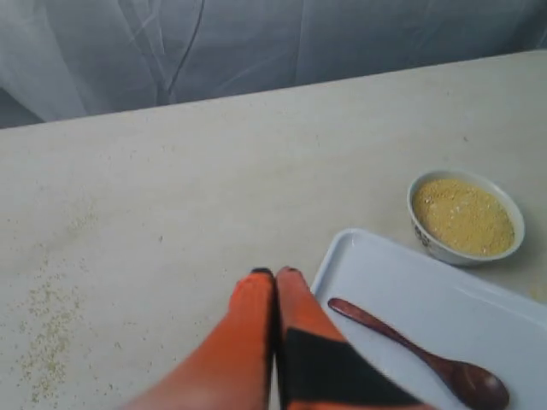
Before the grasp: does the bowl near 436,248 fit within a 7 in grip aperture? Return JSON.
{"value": true}
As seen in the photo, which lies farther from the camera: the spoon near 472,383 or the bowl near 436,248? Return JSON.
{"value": "bowl"}
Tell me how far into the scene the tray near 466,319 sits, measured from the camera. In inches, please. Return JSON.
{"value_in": 17.4}
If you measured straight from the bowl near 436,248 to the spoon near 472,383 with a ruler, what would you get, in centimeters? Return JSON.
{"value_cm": 13.2}
